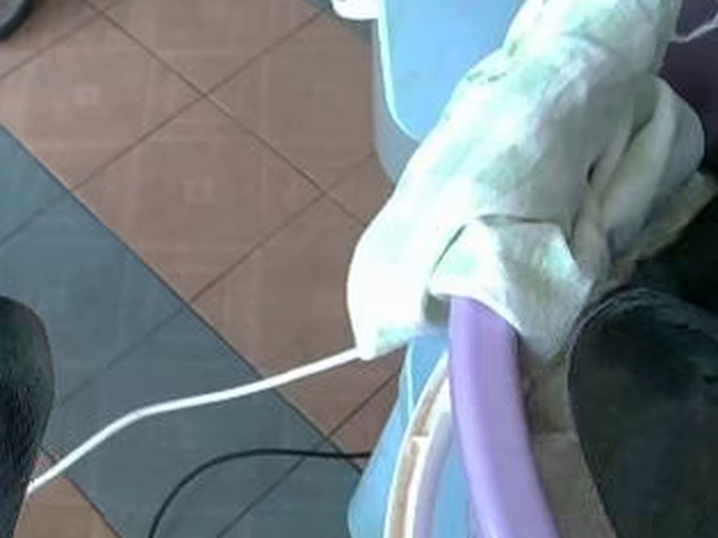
Measured from the camera, the white cloth seen at <548, 137> is two hundred forty-seven millimetres away.
Along the camera's viewing axis, the spot at <618, 368> is ninety-four millimetres out.
The range from the camera to the spot at <204, 144> is one thousand twelve millimetres.
From the lens, the spot at <213, 185> is about nine hundred eighty-seven millimetres away.
